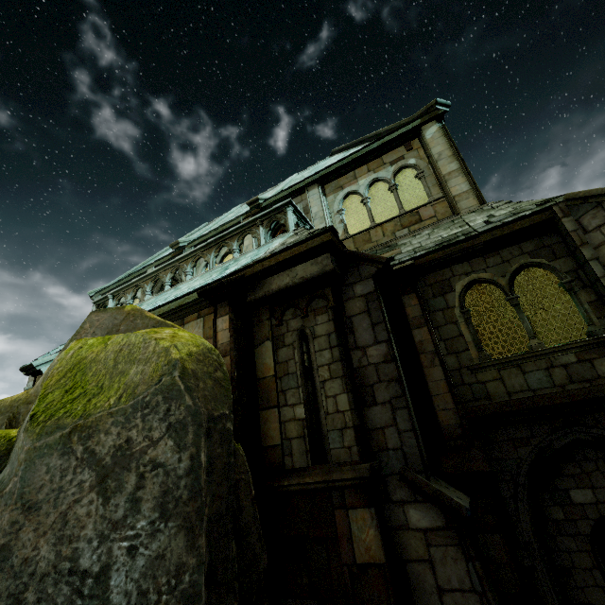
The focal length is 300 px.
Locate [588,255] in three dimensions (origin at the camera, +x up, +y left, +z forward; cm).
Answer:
(87, -535, 566)

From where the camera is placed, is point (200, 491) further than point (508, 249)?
No

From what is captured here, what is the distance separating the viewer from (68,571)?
74.7 inches

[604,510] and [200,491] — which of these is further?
[604,510]

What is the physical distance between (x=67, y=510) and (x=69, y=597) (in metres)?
0.47

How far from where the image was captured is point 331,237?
598 centimetres

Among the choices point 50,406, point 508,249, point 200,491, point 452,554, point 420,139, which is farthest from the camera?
point 420,139

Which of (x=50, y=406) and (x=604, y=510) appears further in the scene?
(x=604, y=510)

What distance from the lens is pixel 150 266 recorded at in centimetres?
1516

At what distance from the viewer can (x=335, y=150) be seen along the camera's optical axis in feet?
55.8

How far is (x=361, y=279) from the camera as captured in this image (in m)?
6.23

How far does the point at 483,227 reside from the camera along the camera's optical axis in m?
6.97

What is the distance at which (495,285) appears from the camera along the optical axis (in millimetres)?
6637

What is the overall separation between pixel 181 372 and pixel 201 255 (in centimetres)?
797

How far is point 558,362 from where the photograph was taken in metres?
5.63

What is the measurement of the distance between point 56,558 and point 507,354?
61.7ft

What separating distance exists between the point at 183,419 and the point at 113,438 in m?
0.51

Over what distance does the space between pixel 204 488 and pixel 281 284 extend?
14.9ft

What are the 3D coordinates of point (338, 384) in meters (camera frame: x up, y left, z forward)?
(-1.44, -0.64, 5.32)

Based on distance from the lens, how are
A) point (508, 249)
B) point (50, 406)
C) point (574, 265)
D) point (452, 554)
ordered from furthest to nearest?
point (508, 249)
point (574, 265)
point (452, 554)
point (50, 406)

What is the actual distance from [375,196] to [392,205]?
3.99 feet

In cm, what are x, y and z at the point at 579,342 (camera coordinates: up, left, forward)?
(-73, -503, 550)

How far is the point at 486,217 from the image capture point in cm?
747
